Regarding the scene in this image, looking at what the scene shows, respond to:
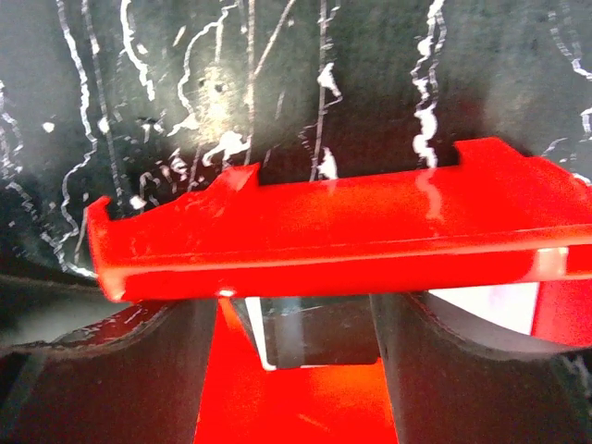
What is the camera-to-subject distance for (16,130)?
0.160 meters

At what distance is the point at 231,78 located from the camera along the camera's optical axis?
13.8 centimetres

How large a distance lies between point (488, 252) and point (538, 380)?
0.037 m

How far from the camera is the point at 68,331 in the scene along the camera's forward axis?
158 millimetres

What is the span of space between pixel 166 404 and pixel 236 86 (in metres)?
0.110

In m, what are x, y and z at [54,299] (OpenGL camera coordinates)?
(-0.101, -0.030, -0.147)

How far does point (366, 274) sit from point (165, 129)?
0.110m

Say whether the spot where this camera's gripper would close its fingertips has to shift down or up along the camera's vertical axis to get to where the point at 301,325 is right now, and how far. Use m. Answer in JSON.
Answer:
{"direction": "down", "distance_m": 0.028}

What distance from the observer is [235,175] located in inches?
5.63

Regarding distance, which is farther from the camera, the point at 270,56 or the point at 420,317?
the point at 270,56

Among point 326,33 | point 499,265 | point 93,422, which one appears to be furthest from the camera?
point 326,33

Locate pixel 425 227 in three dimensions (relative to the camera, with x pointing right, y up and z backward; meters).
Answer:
(0.034, 0.000, -0.096)

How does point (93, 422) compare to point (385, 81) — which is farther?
point (385, 81)

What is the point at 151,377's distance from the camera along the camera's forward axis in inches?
3.05

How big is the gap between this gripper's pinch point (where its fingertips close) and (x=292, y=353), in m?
0.052

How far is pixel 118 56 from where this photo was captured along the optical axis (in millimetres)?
140

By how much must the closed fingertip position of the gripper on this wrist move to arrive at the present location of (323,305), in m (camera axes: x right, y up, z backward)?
(0.013, -0.018, -0.020)

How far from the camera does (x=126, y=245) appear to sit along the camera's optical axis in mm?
101

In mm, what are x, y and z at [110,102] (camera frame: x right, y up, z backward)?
(-78, 51, -149)

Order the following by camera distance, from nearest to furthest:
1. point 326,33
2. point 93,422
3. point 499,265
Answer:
1. point 93,422
2. point 499,265
3. point 326,33

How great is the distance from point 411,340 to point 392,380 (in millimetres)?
26

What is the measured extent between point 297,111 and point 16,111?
124 millimetres

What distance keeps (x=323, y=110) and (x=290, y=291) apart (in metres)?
0.080

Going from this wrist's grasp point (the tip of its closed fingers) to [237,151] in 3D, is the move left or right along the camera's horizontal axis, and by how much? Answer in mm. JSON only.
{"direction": "left", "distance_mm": 24}

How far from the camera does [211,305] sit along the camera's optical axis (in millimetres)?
131

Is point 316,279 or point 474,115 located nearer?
point 316,279

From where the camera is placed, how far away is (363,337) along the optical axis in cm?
17.3
